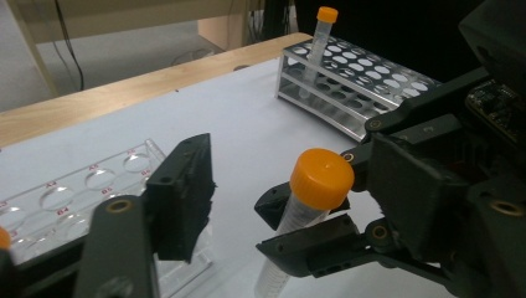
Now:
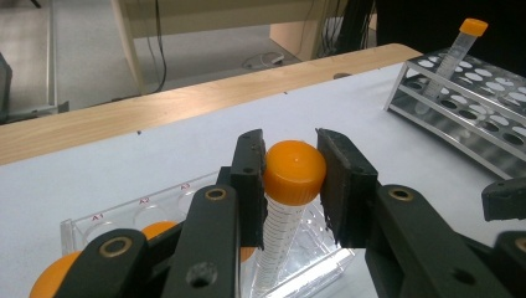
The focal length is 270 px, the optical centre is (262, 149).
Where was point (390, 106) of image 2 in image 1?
[278, 93]
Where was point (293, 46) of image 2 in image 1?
[222, 41]
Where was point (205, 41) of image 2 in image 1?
[129, 42]
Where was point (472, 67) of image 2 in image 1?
[340, 51]
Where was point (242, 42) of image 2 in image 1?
[170, 41]
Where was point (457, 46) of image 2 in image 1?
[319, 33]
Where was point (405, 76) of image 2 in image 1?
[286, 64]
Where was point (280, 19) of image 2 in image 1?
[203, 14]
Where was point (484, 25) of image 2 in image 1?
[334, 12]
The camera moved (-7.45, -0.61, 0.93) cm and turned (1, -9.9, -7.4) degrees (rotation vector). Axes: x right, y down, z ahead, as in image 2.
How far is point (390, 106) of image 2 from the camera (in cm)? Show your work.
In image 1: (278, 93)
Lens distortion: small
Corrected for the turn = (278, 93) rotated by (-1, 9.9, 7.4) degrees = (333, 102)
Disparity in x = 333 - 390 = -57 px
Pixels from centre = 333 - 262 = 71 px
Depth = (focal length * move right - pixels from centre * move ahead) / disparity = (270 * (-7.45) - 71 * 0.93) / (-57) = (-2011.5 - 66.03) / (-57) = -2077.53 / (-57) = 36.4 cm
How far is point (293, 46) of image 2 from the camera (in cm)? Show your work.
In image 1: (222, 41)
Lens distortion: small
Corrected for the turn = (222, 41) rotated by (-1, 9.9, 7.4) degrees = (283, 46)
Disparity in x = 283 - 293 = -10 px
Pixels from centre = 283 - 262 = 21 px
Depth = (focal length * move right - pixels from centre * move ahead) / disparity = (270 * (-7.45) - 21 * 0.93) / (-10) = (-2011.5 - 19.53) / (-10) = -2031.03 / (-10) = 203.1 cm
